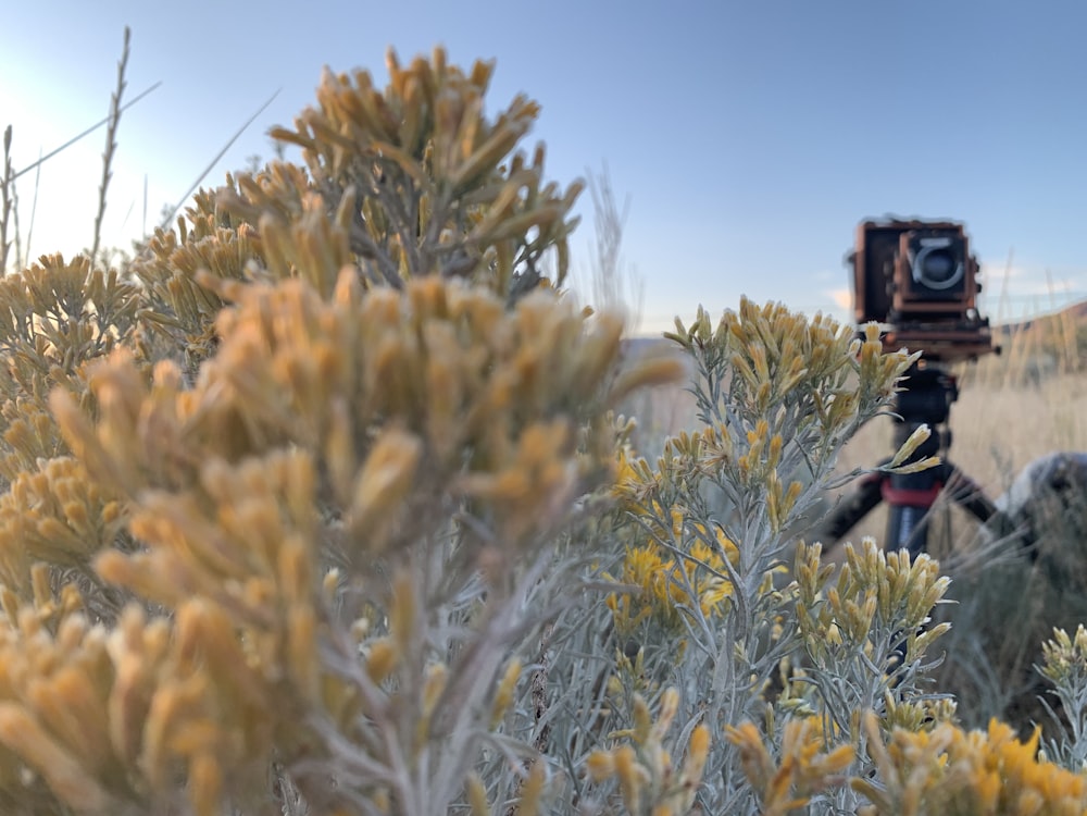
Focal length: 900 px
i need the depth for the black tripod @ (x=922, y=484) 62.0 in
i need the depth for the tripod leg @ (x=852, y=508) 71.2 in
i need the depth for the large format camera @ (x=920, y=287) 59.2 in
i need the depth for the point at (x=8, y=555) 24.6 in
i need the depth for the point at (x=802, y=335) 31.2 in
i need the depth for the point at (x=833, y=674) 31.2 in
